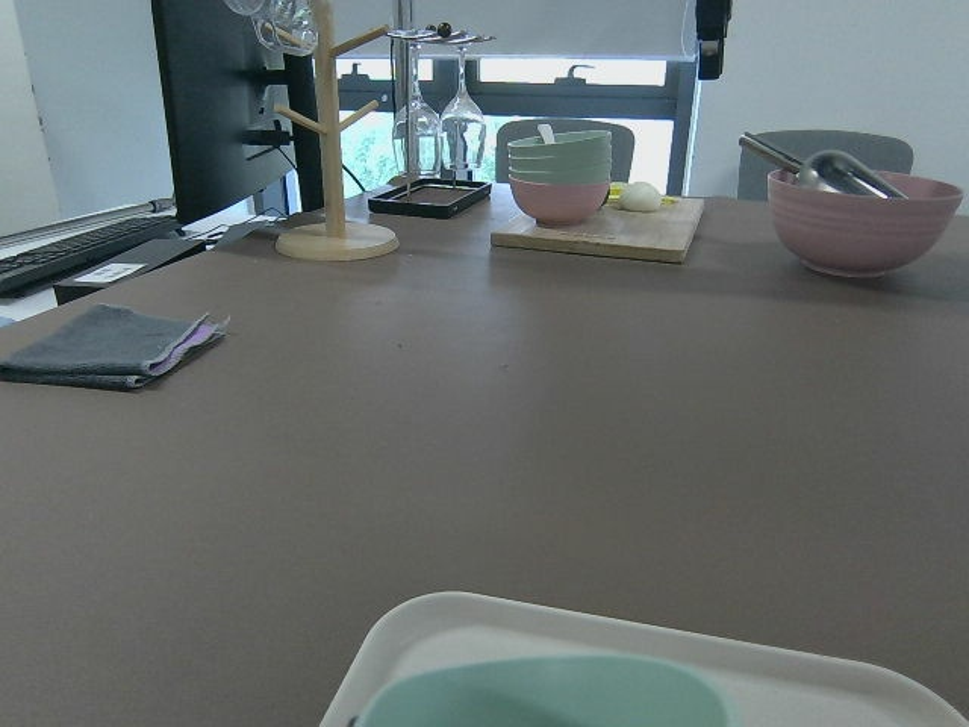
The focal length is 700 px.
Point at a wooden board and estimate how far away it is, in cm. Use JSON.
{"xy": [657, 235], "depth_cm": 87.6}
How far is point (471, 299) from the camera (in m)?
0.69
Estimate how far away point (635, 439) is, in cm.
43.9
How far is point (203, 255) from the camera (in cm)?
81.6
